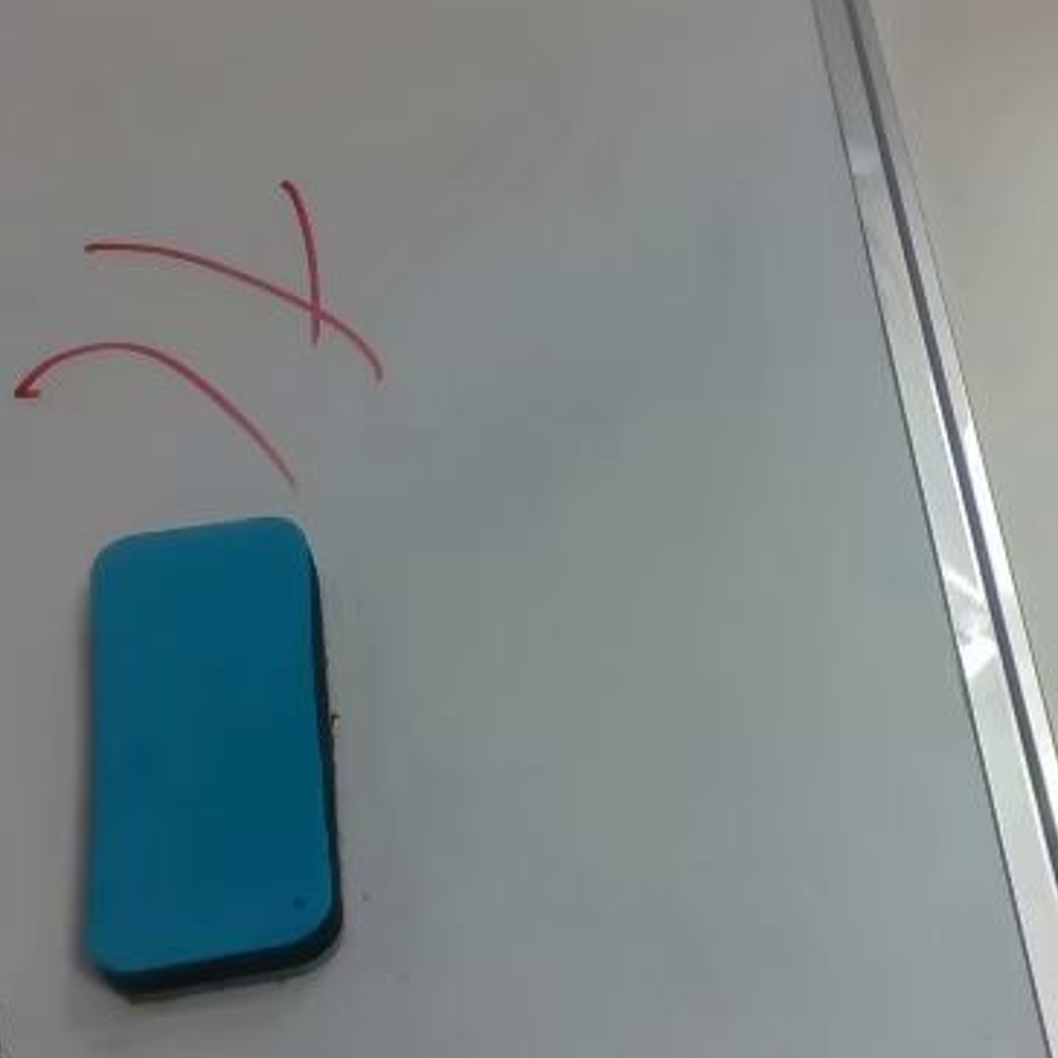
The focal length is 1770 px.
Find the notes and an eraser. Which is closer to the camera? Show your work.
Notes: pixel (315, 297), depth ≈ 52.1 cm
Eraser: pixel (202, 751), depth ≈ 39.8 cm
Depths: 39.8 < 52.1
Answer: eraser
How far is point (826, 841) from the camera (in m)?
0.412
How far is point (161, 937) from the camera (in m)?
0.371
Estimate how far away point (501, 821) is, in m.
0.413
